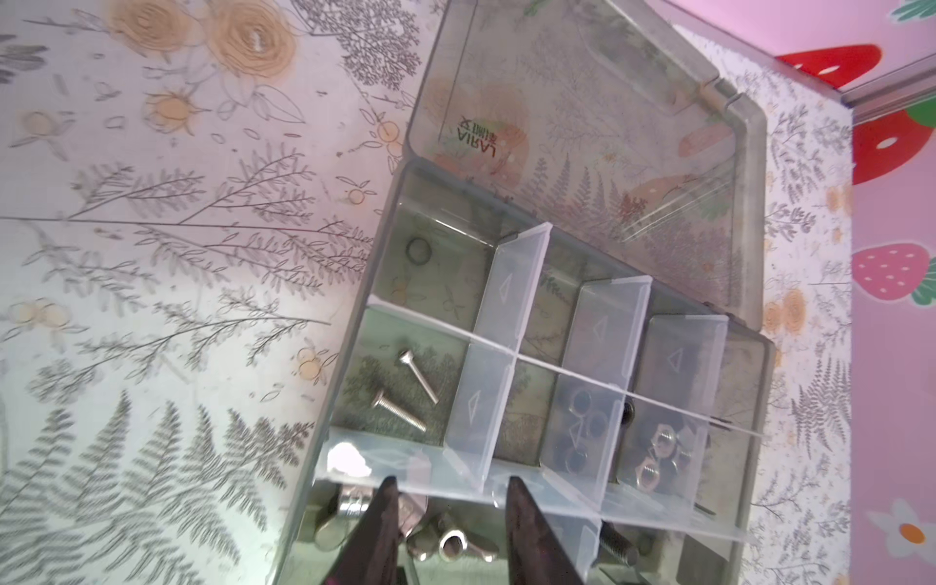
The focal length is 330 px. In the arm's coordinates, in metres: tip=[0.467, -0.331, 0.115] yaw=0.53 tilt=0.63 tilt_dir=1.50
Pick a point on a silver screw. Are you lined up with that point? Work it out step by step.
Silver screw: at (404, 358)
Going straight down, the gripper lands at: (393, 405)
Gap right in the image ≈ 0.007 m
Gap up in the image ≈ 0.024 m
Image right, in the arm's axes = (cos(yaw), sin(yaw)) = (cos(0.53), sin(0.53)) = (0.863, 0.506)
Image up, in the arm's axes = (-sin(yaw), cos(yaw)) = (-0.506, 0.863)
Move = gap right * image right + gap up * image up = 0.007 * (0.863, 0.506) + 0.024 * (-0.506, 0.863) = (-0.006, 0.024) m
New position = tip + move = (0.467, -0.331) + (-0.006, 0.024) = (0.461, -0.307) m
Distance to move = sqrt((-0.006)^2 + 0.024^2) = 0.025 m
Lined up (within 0.02 m)? 0.025 >= 0.02, so no
